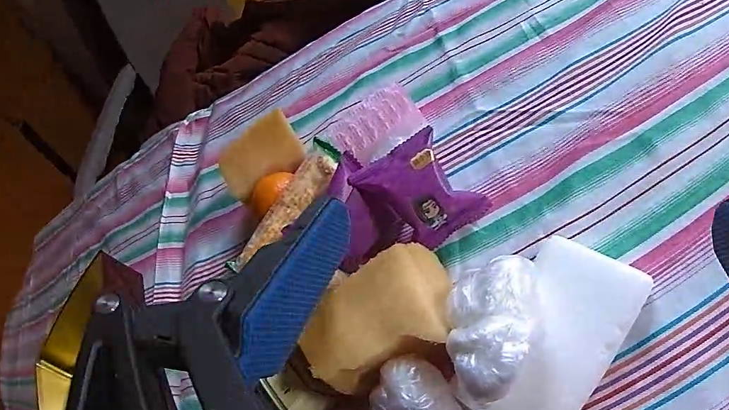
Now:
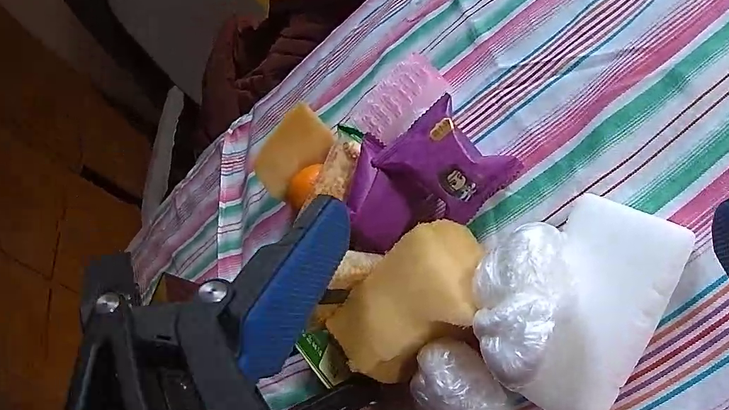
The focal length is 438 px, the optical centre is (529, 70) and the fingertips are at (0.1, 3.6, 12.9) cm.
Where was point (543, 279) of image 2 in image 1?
[520, 305]
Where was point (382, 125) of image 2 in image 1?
[356, 145]
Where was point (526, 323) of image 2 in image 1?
[504, 342]
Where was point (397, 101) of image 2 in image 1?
[374, 125]
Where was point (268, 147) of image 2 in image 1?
[237, 147]
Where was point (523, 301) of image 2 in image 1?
[500, 322]
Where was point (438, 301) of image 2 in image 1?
[410, 318]
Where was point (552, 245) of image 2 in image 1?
[530, 276]
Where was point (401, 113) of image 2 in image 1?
[376, 137]
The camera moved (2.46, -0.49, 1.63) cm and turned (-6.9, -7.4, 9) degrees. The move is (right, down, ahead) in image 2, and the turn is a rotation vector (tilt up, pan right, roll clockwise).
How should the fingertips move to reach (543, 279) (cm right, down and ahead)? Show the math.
Same point in image 1: (520, 305)
Lens distortion: significant, but it mostly cancels in the depth
Corrected for the turn = (520, 305) rotated by (6.9, 7.4, -9) degrees = (607, 237)
Shift in x = 607 - 543 = 64 px
Pixels from centre = 607 - 529 = 78 px
Depth = (focal length * move right - pixels from centre * move ahead) / shift = (438 * 2.46 - 78 * 1.63) / 64 = (1077.48 - 127.14) / 64 = 950.34 / 64 = 14.8 cm
Right of the camera ≈ 0.5 cm
Down from the camera ≈ 7.6 cm
From the fingertips = (right, down, depth) - fingertips = (0.5, 7.6, 14.8) - (0.1, 3.6, 12.9) = (0.4, 4.0, 1.9) cm
Between the fingers? no
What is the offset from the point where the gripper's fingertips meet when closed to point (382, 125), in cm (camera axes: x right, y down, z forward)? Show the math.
Same point in image 1: (356, 145)
Lens distortion: too large to triangulate
Depth ≈ 27.8 cm
Right of the camera ≈ -9.8 cm
Down from the camera ≈ 3.6 cm
From the fingertips = (right, down, depth) - fingertips = (-9.8, 3.6, 27.8) - (0.1, 3.6, 12.9) = (-9.9, 0.0, 14.9) cm
Between the fingers? no
